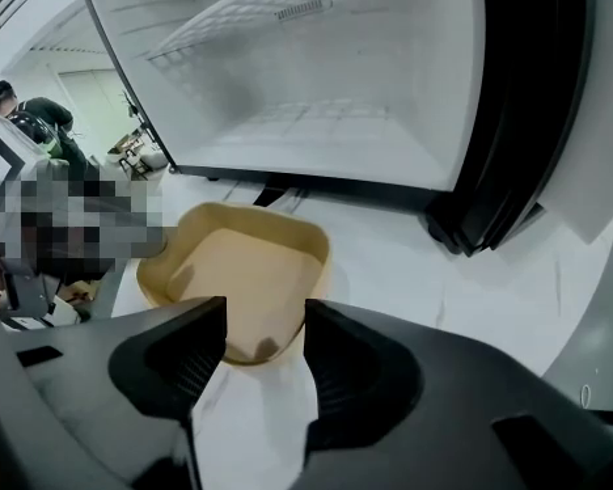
more distant: the surface at (415, 47) or the surface at (239, 36)	The surface at (239, 36)
range to the surface at (252, 241)	17.5 cm
point-to-point distance the surface at (252, 241)–the surface at (358, 320)	12.3 cm
dist the surface at (352, 291) to the surface at (418, 189)	10.2 cm
